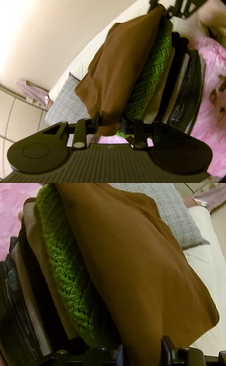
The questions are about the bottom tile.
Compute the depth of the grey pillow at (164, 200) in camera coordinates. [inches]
Around 26.8 in.
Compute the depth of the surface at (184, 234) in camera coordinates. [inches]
Around 25.7 in.
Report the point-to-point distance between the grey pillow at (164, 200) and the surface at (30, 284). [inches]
Around 24.4 in.
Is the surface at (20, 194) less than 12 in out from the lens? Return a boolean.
False
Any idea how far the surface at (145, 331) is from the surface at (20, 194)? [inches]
Around 31.1 in.
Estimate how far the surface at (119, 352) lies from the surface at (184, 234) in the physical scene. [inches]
Around 25.5 in.
